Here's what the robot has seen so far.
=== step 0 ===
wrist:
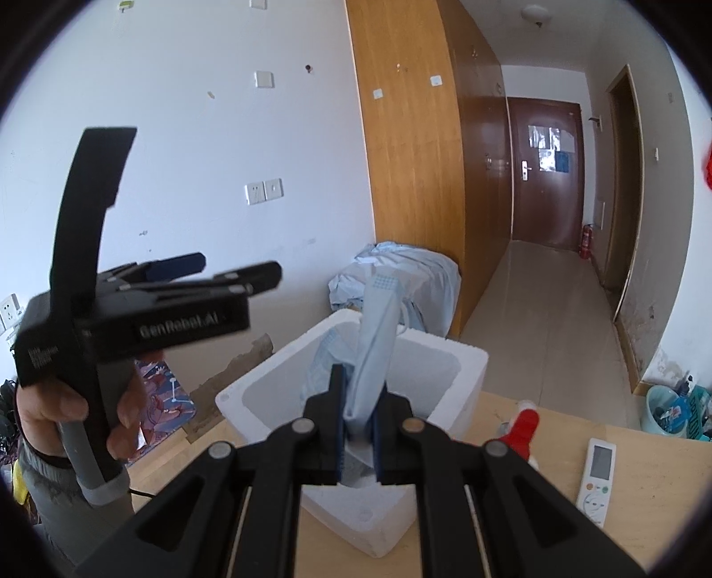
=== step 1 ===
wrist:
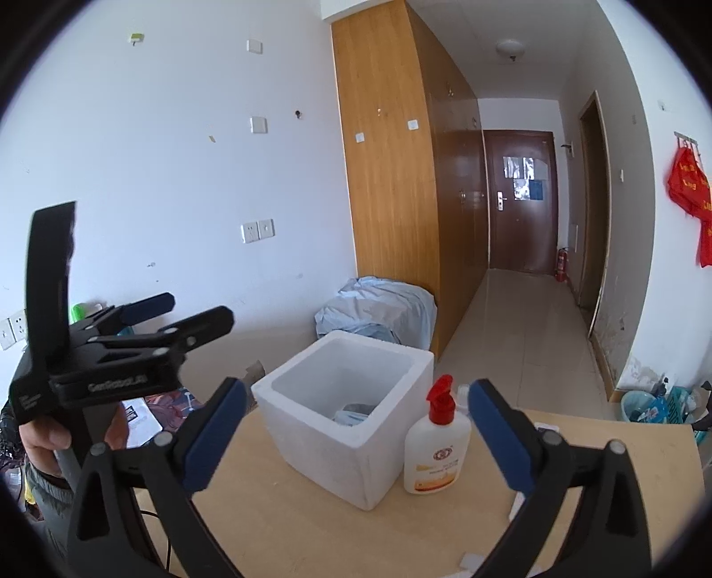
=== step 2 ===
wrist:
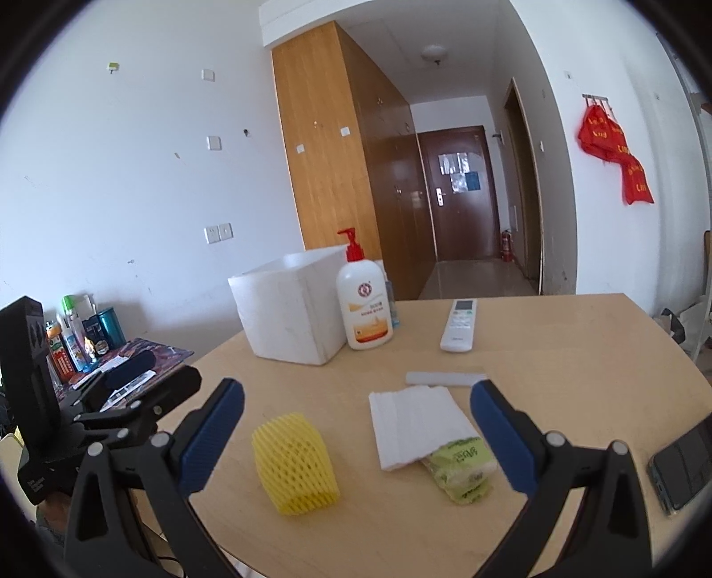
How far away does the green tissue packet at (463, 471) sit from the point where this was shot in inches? Estimated at 6.7 inches.
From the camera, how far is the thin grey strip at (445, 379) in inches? Somewhere near 12.8 inches.
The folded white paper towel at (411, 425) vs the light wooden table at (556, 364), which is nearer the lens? The folded white paper towel is the nearer one.
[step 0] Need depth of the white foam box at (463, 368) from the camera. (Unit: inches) 8.1 inches or so.
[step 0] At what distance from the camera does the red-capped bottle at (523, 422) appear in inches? The red-capped bottle at (523, 422) sits about 4.4 inches away.
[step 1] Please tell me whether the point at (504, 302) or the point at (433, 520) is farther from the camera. I'd go with the point at (504, 302).
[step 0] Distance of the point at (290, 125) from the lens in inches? Around 40.1 inches.
